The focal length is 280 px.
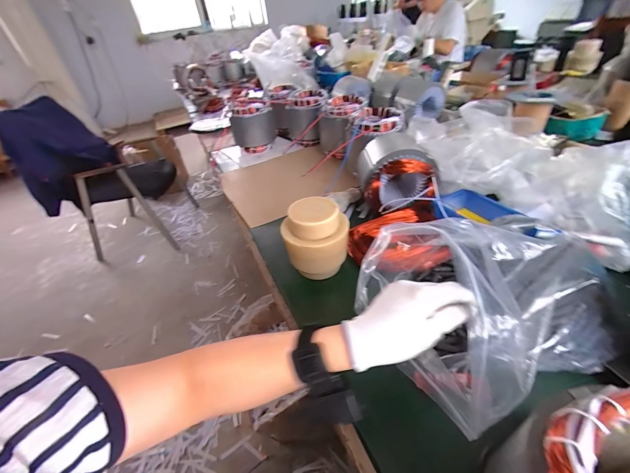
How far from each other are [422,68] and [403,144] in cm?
127.8

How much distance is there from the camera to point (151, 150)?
2.23 m

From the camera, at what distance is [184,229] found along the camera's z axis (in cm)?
225.3

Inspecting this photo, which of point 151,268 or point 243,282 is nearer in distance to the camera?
point 243,282

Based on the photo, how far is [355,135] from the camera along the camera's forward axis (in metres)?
0.75

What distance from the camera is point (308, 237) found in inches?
18.19

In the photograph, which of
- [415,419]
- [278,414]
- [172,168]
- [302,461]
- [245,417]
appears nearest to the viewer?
[415,419]

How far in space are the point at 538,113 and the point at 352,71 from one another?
1149 millimetres

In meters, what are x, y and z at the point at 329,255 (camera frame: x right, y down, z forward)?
(0.025, 0.031, 0.473)

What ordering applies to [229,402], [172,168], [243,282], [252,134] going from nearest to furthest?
[229,402]
[252,134]
[243,282]
[172,168]

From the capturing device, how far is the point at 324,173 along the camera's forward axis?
0.88m

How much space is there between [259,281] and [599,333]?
146.6 centimetres

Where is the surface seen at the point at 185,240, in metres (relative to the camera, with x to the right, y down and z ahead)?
(-0.969, 0.032, 2.136)

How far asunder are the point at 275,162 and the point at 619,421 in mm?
952

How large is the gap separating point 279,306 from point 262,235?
0.20 metres

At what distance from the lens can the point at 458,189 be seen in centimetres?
63.9

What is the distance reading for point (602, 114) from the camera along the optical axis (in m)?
0.86

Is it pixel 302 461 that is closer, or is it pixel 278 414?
pixel 278 414

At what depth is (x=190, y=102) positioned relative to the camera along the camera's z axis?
6.866 feet

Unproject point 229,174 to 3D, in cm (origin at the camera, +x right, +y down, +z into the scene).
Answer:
(-28.8, -20.9, 95.5)

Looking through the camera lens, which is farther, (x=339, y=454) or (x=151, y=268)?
(x=151, y=268)

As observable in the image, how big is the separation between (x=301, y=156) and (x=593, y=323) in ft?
2.68

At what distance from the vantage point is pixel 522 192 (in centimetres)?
56.4
